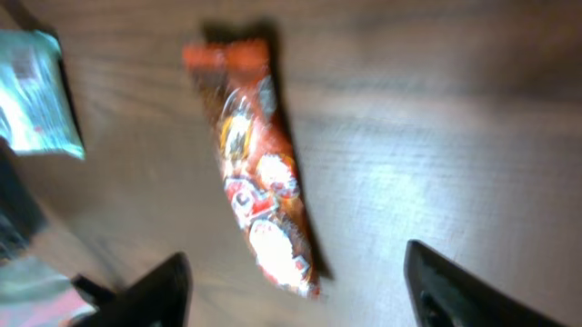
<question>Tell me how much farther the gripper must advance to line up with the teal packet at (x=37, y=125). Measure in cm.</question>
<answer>17.0</answer>
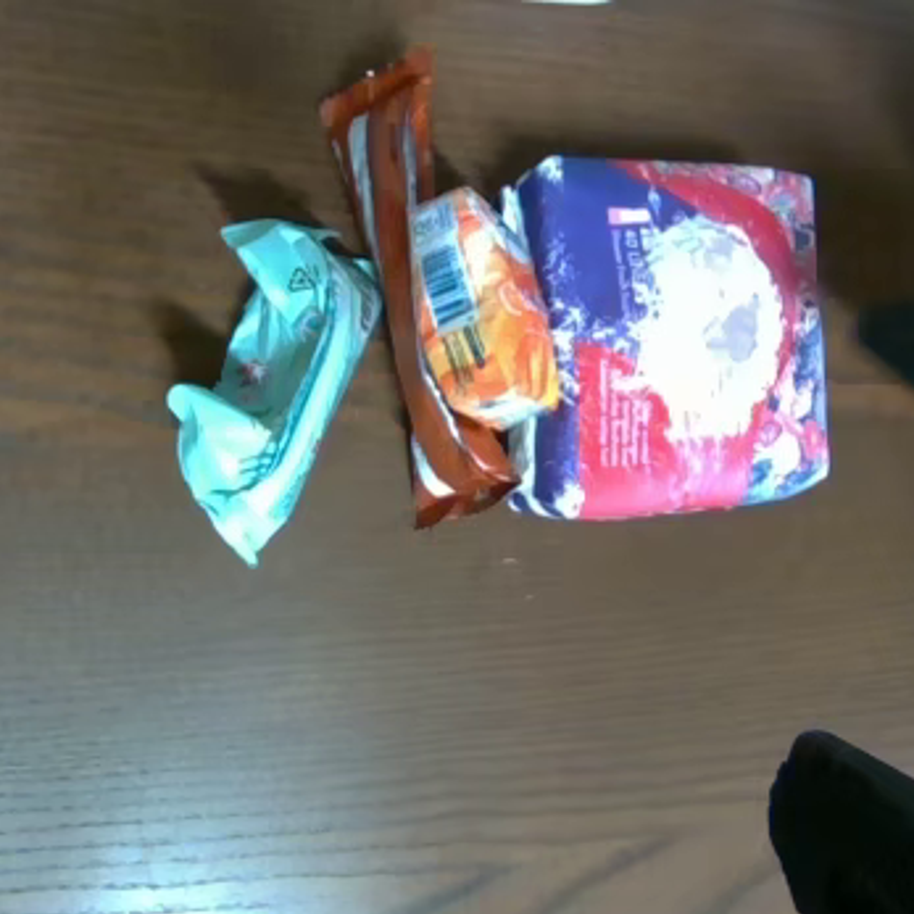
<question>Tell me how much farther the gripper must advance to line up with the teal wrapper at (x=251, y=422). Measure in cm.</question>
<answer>18.7</answer>
